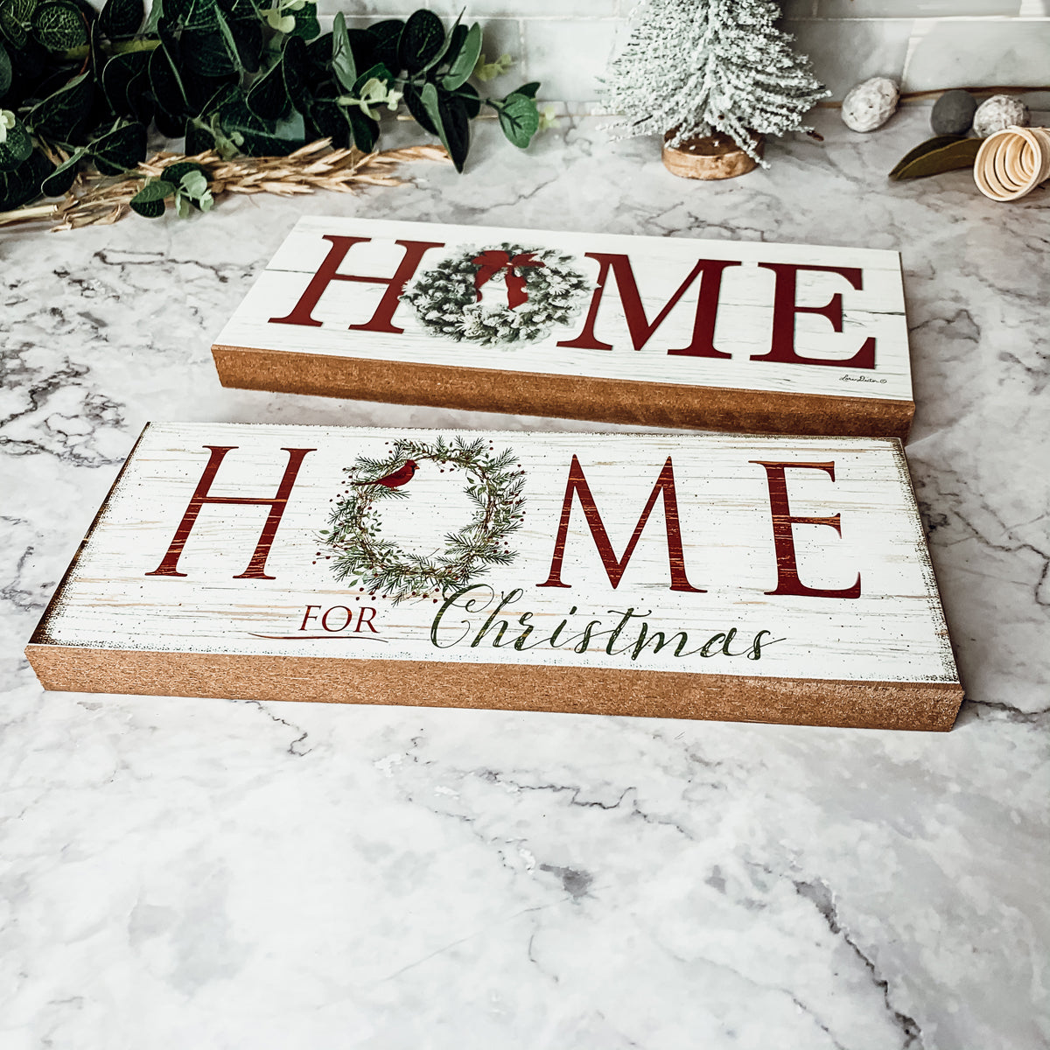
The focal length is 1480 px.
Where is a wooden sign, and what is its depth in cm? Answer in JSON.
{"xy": [511, 574], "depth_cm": 44.7}
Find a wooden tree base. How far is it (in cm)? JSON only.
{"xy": [709, 157], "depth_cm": 65.6}
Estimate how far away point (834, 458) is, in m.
0.47
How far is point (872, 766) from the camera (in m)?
0.42
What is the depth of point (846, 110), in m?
0.69
